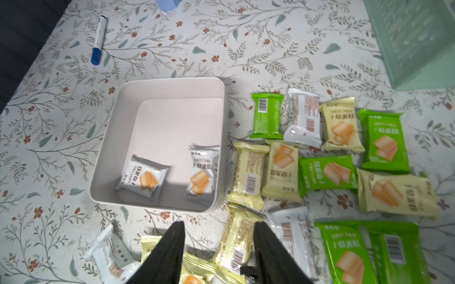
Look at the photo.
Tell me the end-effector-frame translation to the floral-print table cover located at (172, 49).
4.5 in left, then 3.8 in up, then 13.8 in forward

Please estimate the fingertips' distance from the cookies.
10.6 in

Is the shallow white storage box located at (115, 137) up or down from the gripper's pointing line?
Down

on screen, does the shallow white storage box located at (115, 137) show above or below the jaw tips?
Above

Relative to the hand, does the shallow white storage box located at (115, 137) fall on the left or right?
Left

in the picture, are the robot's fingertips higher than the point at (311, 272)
Yes

